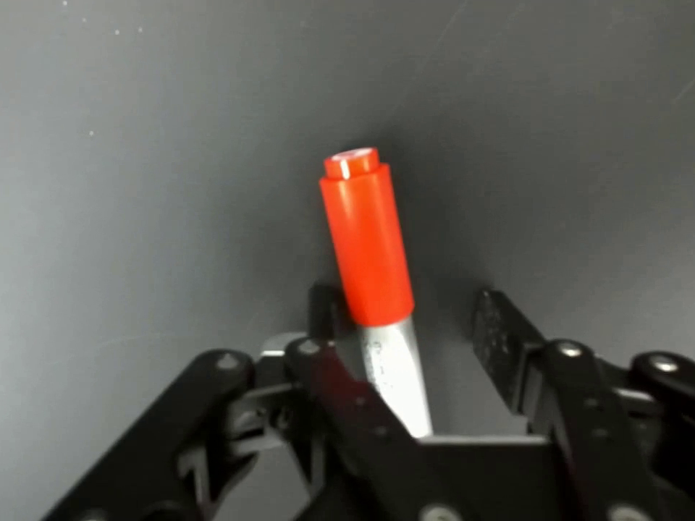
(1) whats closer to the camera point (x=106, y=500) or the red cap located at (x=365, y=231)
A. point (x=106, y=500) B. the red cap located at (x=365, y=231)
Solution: A.
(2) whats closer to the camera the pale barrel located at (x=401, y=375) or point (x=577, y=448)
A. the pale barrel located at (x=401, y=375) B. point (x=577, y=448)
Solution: B.
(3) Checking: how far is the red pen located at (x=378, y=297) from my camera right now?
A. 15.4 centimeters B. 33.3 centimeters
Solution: A.
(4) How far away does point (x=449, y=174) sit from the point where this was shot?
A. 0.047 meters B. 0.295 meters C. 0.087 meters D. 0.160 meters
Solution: D.
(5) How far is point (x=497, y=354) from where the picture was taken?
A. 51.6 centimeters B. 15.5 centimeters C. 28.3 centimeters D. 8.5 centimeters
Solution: B.
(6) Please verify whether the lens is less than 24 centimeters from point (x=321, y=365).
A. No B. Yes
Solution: B.
